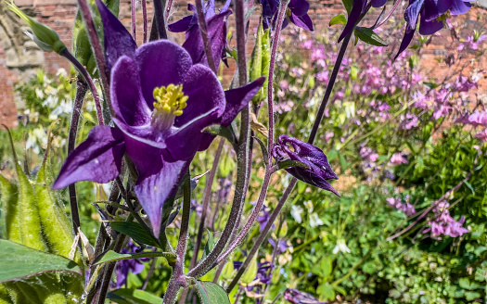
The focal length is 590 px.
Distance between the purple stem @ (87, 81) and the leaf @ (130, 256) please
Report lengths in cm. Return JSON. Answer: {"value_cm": 4.0}
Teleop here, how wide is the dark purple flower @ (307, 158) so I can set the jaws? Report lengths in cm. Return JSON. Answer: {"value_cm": 1.0}
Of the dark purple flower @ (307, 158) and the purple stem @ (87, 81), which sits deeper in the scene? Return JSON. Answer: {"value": "dark purple flower"}
